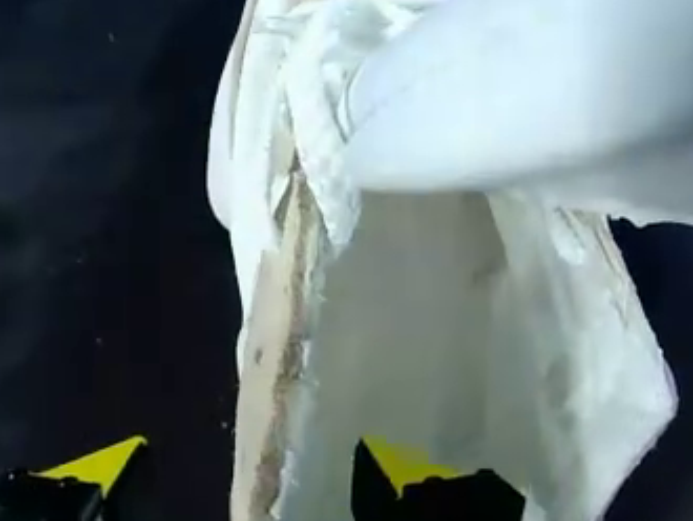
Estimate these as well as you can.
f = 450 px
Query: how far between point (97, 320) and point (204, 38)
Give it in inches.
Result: 5.2
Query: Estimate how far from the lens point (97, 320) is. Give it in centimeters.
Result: 14.7
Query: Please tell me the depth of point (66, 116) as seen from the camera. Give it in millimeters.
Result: 157
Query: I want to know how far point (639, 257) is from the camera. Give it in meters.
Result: 0.210
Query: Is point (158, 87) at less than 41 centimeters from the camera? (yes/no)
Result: Yes
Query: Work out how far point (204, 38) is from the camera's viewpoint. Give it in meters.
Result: 0.177
